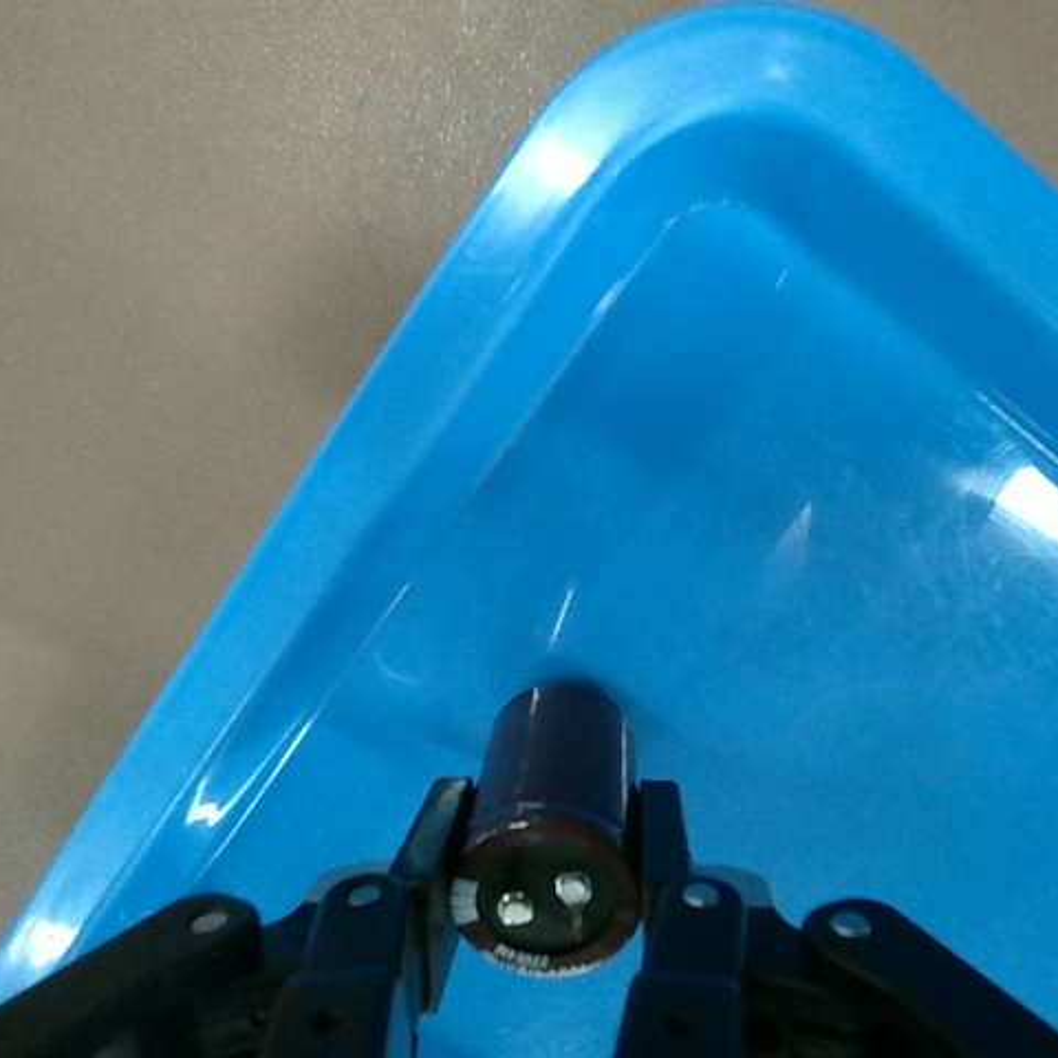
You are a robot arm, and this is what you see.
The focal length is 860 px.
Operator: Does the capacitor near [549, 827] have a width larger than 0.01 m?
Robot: yes
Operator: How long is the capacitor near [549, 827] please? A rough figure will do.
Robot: around 0.05 m
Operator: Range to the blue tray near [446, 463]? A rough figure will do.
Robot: around 0.15 m
